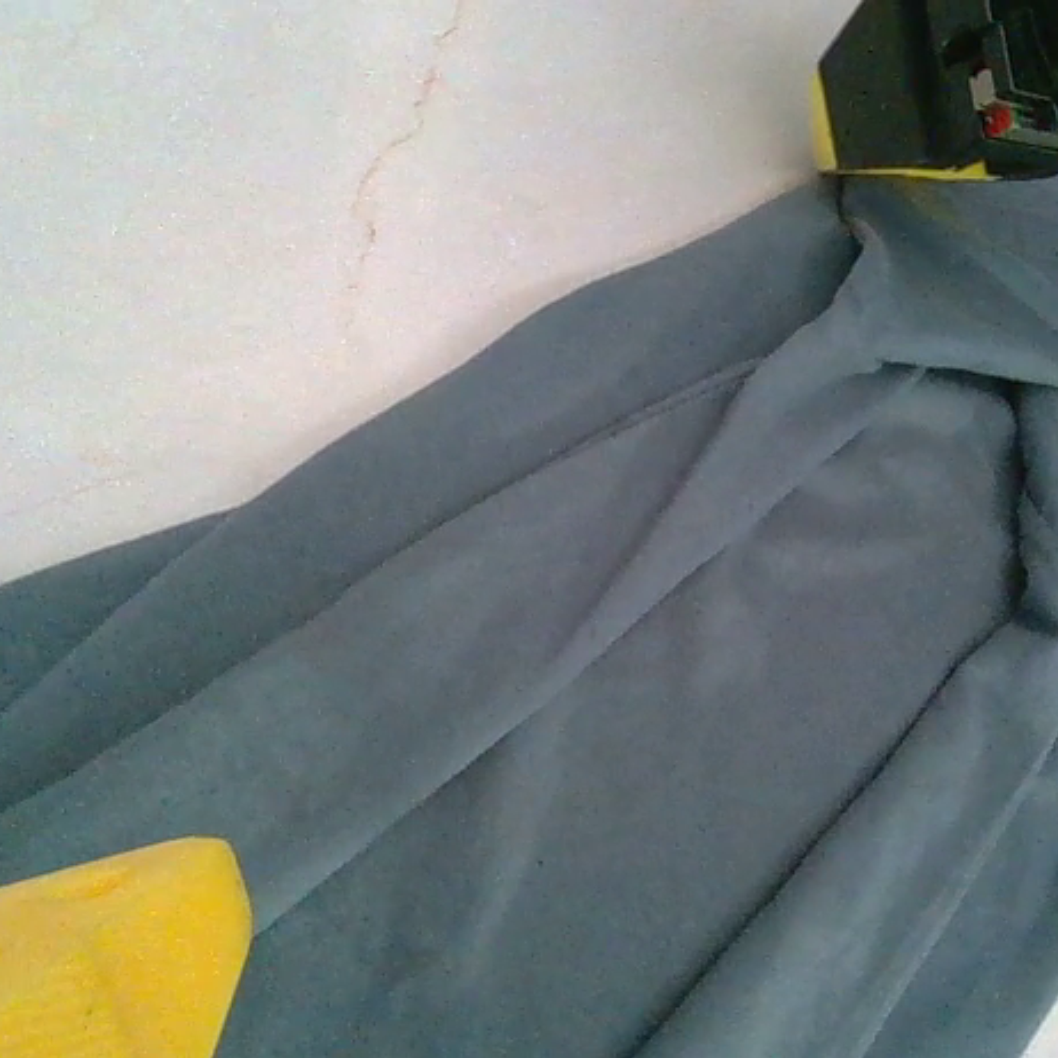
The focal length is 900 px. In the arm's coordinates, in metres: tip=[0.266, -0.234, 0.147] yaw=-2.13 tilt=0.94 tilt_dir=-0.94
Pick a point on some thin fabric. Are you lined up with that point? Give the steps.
Thin fabric: at (685, 715)
Going straight down, the gripper lands at: (420, 909)
Error right in the image ~ 0.065 m
Error up in the image ~ 0.048 m
Image right, in the arm's axes = (cos(yaw), sin(yaw)) = (cos(-2.13), sin(-2.13)) = (-0.531, -0.848)
Image up, in the arm's axes = (-sin(yaw), cos(yaw)) = (0.848, -0.531)
Move = error right * image right + error up * image up = 0.065 * (-0.531, -0.848) + 0.048 * (0.848, -0.531) = (0.006, -0.081) m
New position = tip + move = (0.266, -0.234) + (0.006, -0.081) = (0.272, -0.315) m
Length of the move = sqrt(0.006**2 + (-0.081)**2) = 0.081 m
Lined up (within 0.02 m)? 0.081 >= 0.02, so no
